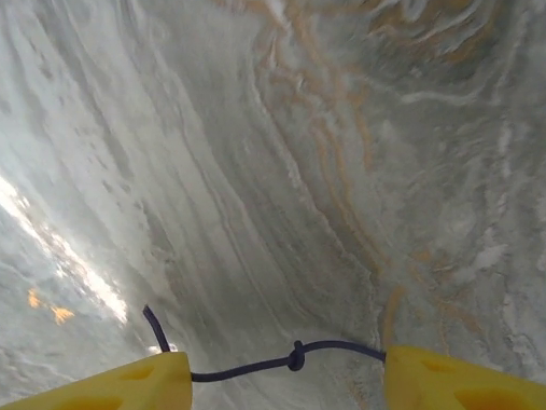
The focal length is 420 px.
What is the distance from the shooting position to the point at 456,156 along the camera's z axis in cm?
10.6

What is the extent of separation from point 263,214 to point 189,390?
44 mm

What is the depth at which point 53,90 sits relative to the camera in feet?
0.311

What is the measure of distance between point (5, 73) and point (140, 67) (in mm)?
29

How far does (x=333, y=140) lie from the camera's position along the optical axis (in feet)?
0.336

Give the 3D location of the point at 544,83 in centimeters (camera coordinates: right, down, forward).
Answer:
(6.9, -3.1, 10.4)

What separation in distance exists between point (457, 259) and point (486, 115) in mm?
38

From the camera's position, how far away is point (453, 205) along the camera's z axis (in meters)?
0.109

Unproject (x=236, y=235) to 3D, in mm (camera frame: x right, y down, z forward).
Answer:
(-9, 8, 105)

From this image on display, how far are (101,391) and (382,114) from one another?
8.4 centimetres

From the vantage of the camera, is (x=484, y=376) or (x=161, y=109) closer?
(x=484, y=376)

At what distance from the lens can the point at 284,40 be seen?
0.097 meters

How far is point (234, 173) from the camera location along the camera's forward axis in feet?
0.335

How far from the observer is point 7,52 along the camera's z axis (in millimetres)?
92

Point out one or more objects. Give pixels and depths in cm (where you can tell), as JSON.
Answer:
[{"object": "thin dark cable", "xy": [249, 369]}, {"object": "small knot", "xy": [295, 359], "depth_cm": 11.4}]

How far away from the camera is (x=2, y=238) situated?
100mm

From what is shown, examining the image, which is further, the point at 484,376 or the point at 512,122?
the point at 512,122
